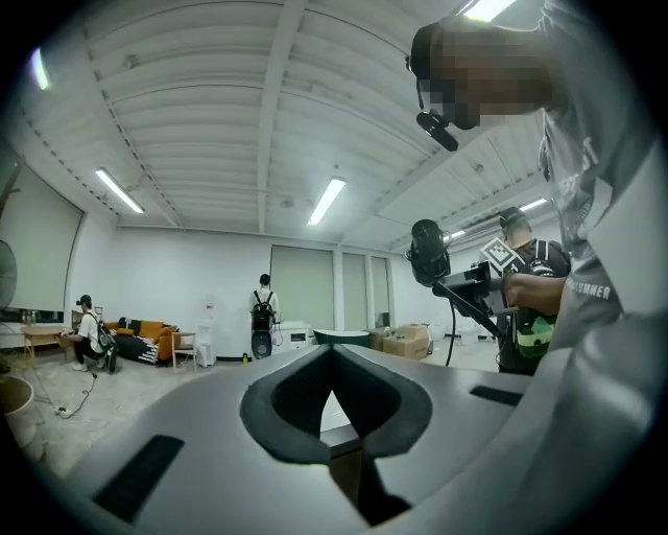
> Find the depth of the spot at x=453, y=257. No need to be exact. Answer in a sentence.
The camera is 4.4 m from the spot at x=453, y=257.
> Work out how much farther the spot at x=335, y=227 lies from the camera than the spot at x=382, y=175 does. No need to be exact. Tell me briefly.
Around 1.6 m deeper.
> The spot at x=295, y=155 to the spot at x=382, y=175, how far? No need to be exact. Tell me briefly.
Close to 1.2 m.
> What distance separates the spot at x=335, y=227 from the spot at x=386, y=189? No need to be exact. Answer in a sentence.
That's roughly 1.6 m.
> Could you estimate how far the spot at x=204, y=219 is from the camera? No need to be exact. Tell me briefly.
Roughly 2.8 m from the viewpoint.
